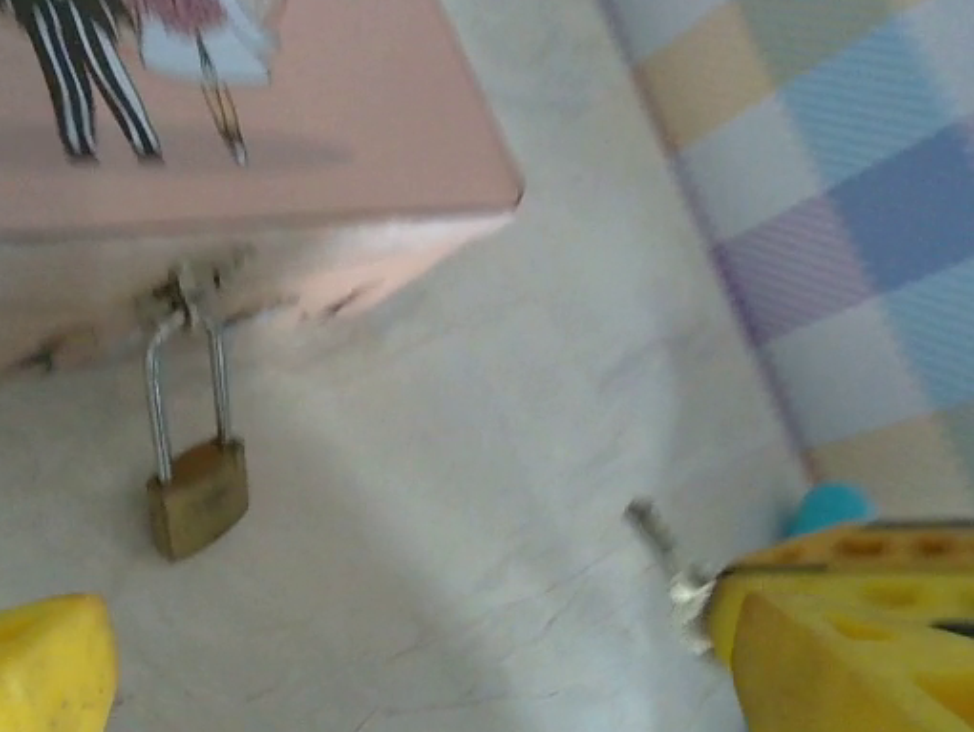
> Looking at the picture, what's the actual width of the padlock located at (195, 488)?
2.1 centimeters
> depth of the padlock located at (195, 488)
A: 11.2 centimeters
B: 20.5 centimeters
B
